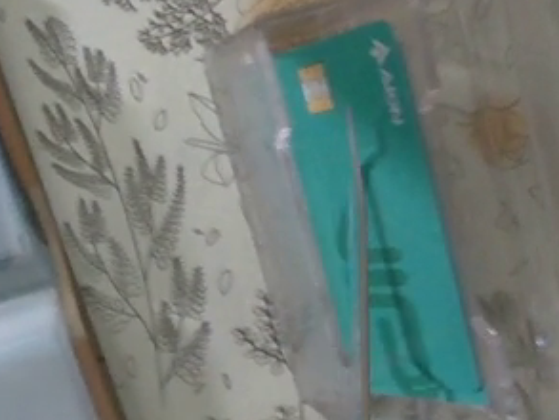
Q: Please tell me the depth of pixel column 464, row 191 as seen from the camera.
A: about 20.3 cm
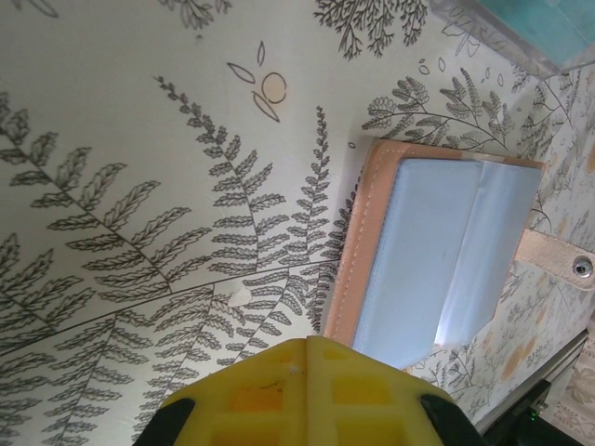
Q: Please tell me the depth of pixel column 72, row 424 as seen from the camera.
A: about 8.5 cm
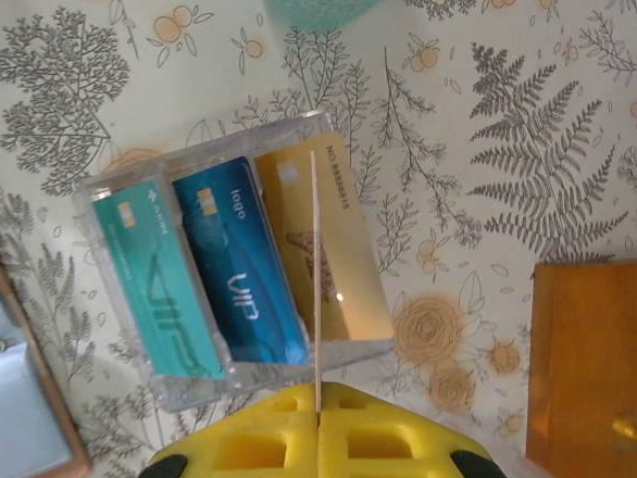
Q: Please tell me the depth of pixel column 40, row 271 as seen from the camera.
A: about 20.3 cm
